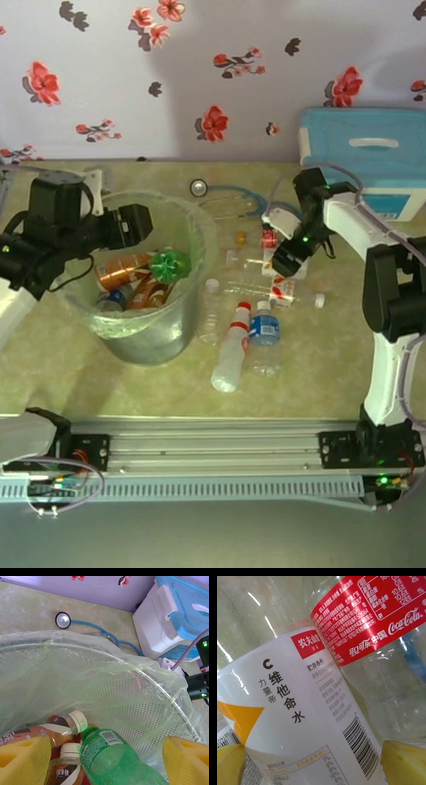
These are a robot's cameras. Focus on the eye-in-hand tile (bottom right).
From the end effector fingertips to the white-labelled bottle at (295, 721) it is 2.8 centimetres.
